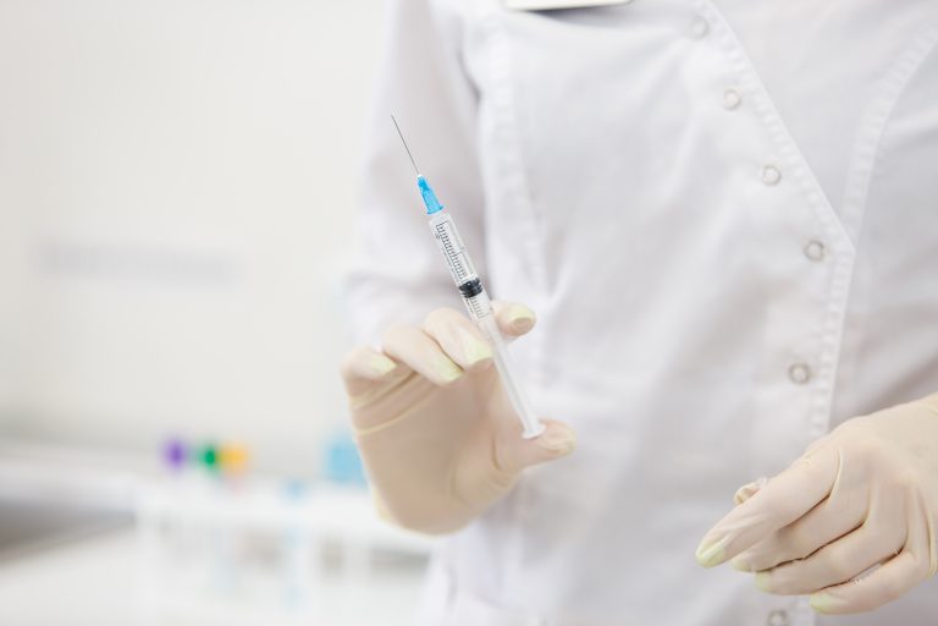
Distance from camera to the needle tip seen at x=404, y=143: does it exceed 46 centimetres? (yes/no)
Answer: Yes.
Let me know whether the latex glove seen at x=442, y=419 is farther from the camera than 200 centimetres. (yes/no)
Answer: No.
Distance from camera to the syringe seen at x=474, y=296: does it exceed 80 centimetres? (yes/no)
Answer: No.
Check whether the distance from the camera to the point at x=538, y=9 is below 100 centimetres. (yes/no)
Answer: Yes.
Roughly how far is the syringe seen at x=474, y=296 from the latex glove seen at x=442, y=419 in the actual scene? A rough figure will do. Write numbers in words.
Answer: Seven centimetres.
